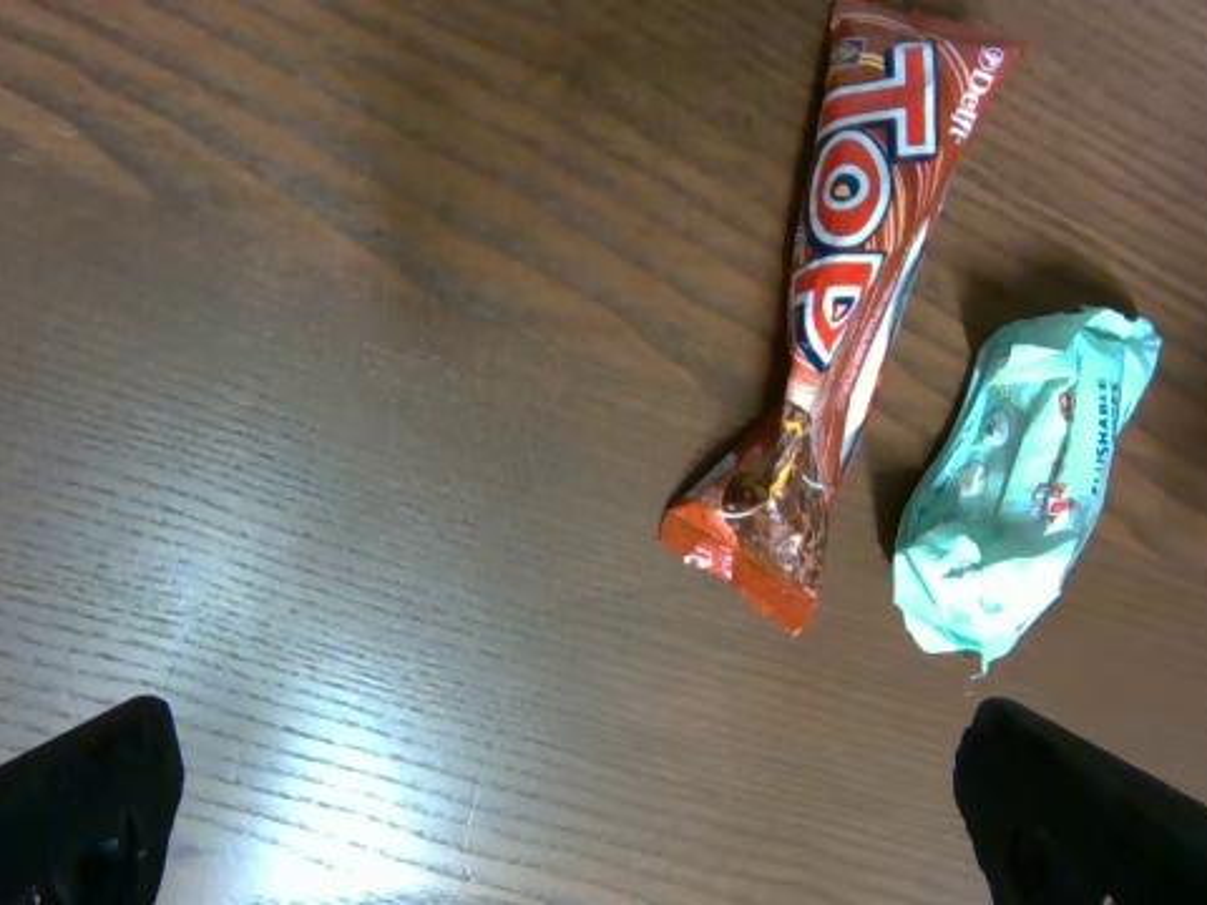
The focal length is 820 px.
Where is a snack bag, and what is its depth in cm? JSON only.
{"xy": [916, 71], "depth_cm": 21.4}
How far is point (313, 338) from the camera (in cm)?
22.8
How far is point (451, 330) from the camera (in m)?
0.23
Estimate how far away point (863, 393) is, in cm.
24.3
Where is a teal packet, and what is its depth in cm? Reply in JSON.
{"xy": [999, 519], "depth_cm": 24.3}
